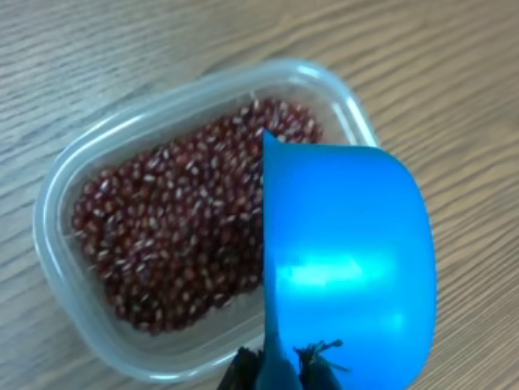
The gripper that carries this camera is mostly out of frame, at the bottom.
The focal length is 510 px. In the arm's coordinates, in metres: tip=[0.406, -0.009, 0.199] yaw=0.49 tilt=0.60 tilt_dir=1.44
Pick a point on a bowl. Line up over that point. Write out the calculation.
Bowl: at (169, 358)
Where the gripper would land: (170, 277)
Offset right in the image: about -0.005 m
Offset up in the image: about -0.031 m
Image right, in the arm's axes = (cos(yaw), sin(yaw)) = (cos(0.49), sin(0.49)) = (0.882, 0.471)
Image up, in the arm's axes = (-sin(yaw), cos(yaw)) = (-0.471, 0.882)
Move = offset right * image right + offset up * image up = -0.005 * (0.882, 0.471) + (-0.031) * (-0.471, 0.882) = (0.010, -0.030) m
New position = tip + move = (0.406, -0.009) + (0.010, -0.030) = (0.416, -0.039) m
Distance to move = sqrt(0.010^2 + (-0.030)^2) = 0.032 m
Lined up to begin with (within 0.02 m)? 0.032 >= 0.02, so no
